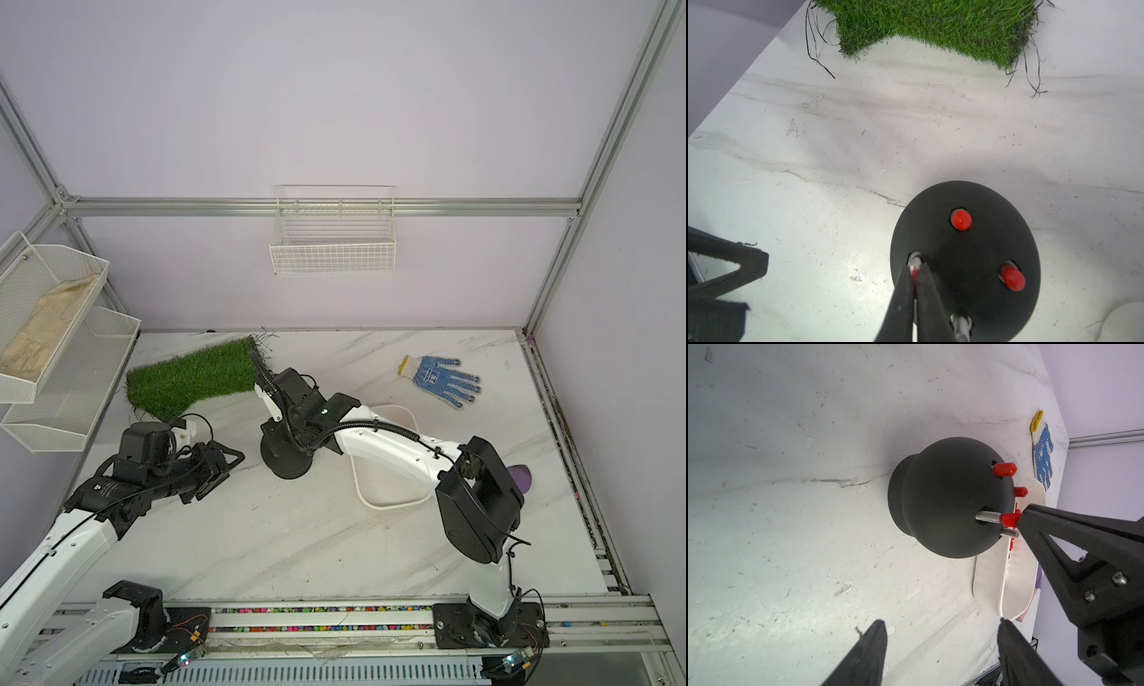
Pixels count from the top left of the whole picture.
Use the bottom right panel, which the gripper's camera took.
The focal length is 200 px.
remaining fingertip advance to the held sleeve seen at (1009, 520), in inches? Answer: 2.9 in
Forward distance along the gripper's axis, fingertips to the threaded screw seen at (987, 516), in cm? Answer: 8.1 cm
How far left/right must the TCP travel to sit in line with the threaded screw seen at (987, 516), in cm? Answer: right 3.4 cm
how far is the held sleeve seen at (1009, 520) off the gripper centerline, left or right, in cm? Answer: right 4.9 cm
